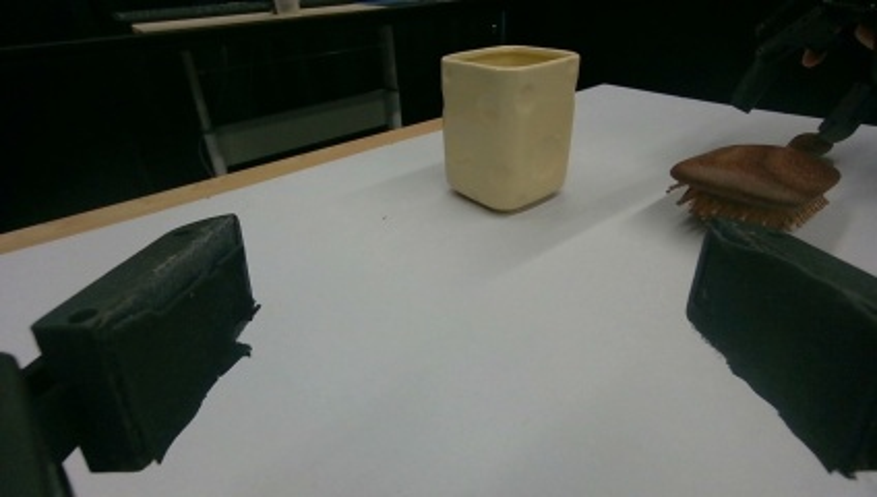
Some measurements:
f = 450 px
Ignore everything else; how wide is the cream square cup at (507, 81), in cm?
9.8 cm

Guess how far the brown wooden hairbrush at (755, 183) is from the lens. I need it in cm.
29.9 cm

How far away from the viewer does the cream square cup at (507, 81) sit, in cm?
29.4 cm

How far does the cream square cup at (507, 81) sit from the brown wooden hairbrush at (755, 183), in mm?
180 mm

